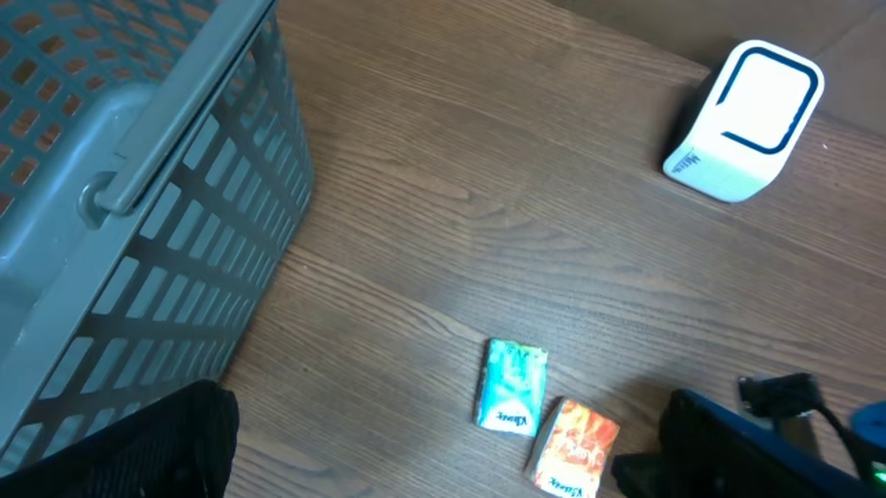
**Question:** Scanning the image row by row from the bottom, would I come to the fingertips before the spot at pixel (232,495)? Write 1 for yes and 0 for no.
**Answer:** 0.

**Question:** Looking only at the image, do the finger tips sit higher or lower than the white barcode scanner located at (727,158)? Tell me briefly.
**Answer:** The finger tips are lower in the image.

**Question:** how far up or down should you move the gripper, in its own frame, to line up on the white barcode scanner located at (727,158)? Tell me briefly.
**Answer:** Move 3.2 centimetres down.

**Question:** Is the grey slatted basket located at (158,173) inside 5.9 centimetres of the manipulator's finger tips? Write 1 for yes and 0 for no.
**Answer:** 0

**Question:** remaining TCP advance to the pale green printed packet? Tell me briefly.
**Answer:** Approximately 23.1 centimetres.

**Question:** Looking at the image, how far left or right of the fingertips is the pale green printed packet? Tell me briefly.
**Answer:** 6.1 centimetres to the right, approximately.

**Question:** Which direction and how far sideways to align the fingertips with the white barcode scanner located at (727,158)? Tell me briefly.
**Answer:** Looks like 26.0 centimetres to the right.

